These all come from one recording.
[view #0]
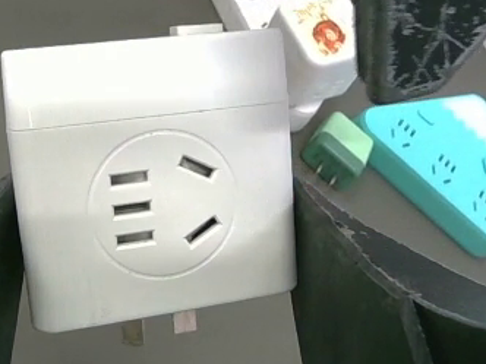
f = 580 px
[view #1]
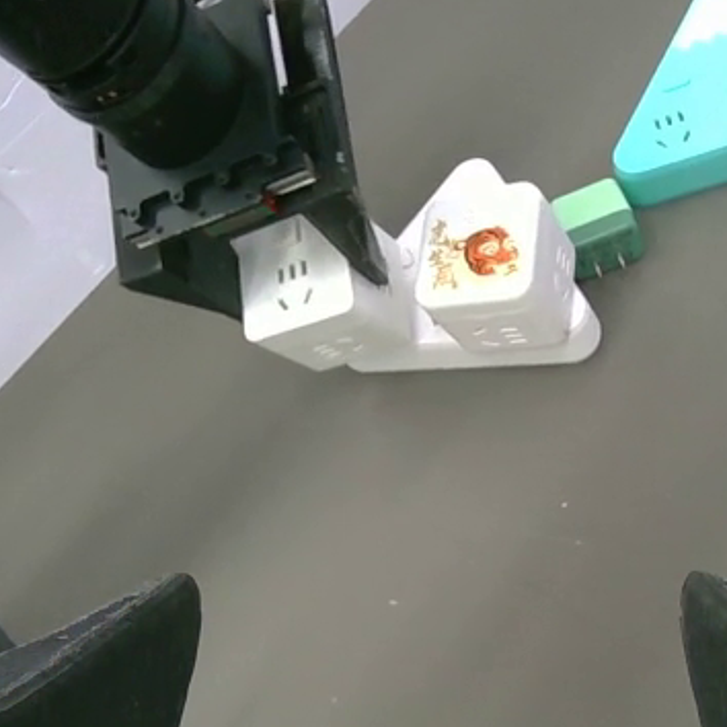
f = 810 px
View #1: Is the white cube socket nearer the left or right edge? Right.
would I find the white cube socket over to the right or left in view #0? Left.
